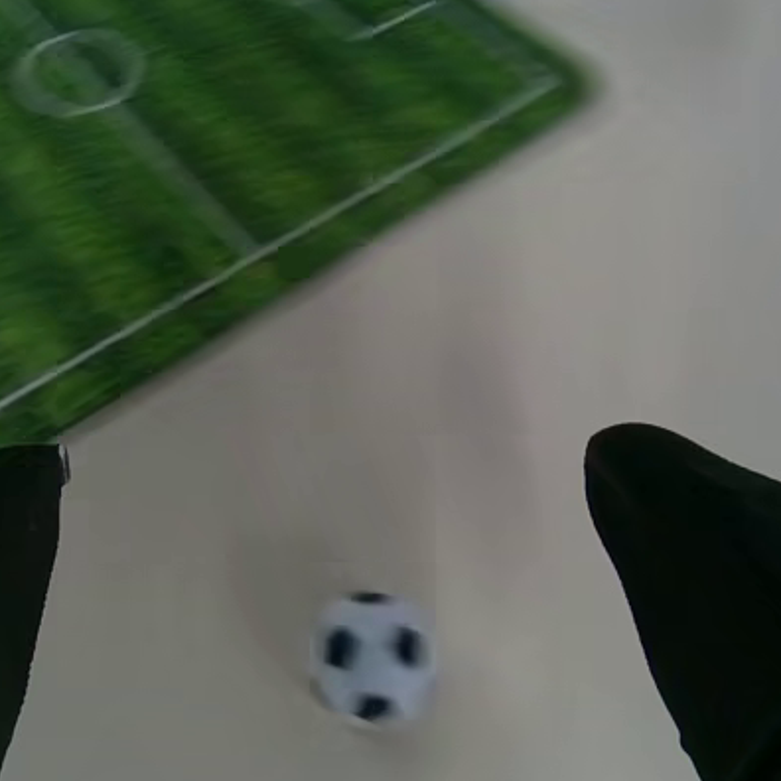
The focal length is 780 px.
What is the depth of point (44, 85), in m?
0.22
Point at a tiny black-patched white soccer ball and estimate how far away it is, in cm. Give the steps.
Position in the image: (373, 659)
Edge pixels: (373, 592), (373, 722)
Span in the image = 722 − 592 = 130 px
Real span ≈ 2.2 cm
Distance = focal length × real span / span in the image = 780 × 2.2 / 130 = 13.2 cm
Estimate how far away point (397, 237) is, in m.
0.19
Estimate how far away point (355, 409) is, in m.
0.17
